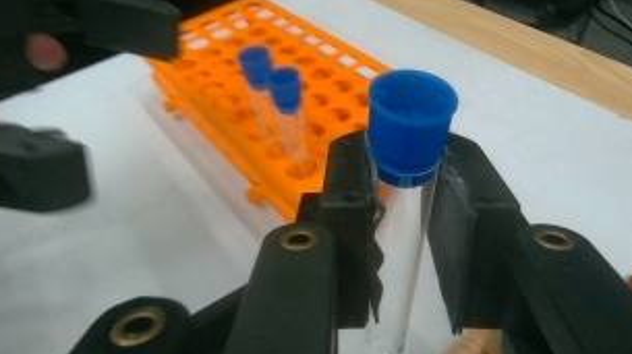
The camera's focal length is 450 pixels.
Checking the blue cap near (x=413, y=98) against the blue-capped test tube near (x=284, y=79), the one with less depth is the blue cap.
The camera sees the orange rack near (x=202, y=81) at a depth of 336 mm.
